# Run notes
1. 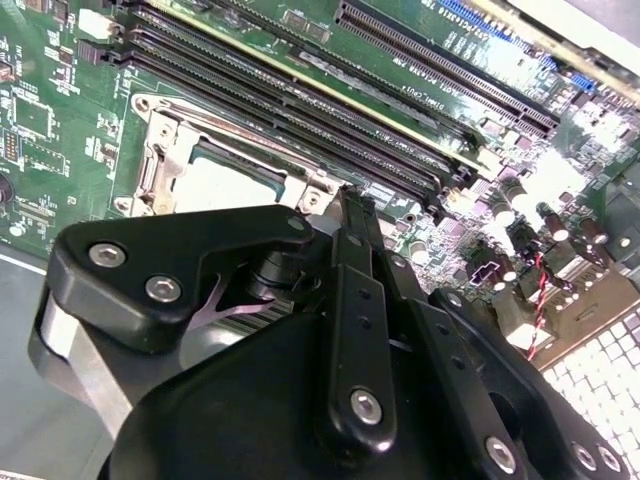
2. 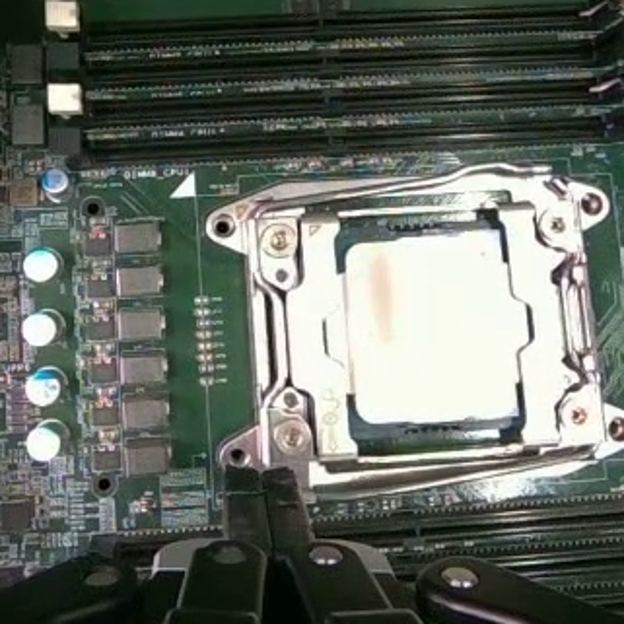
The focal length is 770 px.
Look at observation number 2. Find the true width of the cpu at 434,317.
Close to 1.7in.
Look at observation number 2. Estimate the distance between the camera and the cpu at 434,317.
Around 7.1in.
